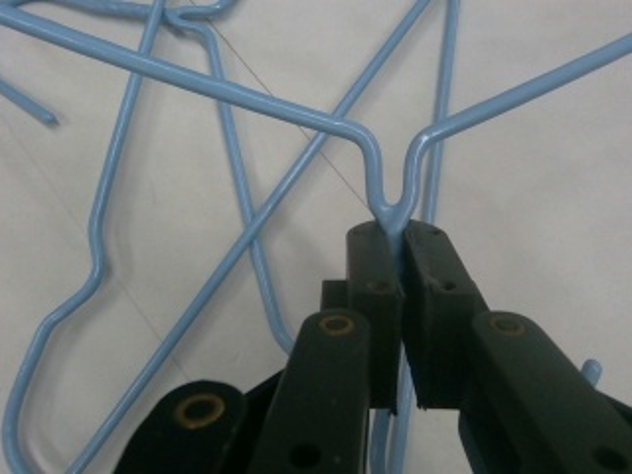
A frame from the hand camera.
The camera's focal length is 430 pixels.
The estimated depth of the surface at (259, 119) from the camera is eighteen centimetres.
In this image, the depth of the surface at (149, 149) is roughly eighteen centimetres.
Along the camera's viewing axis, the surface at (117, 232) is seventeen centimetres out.
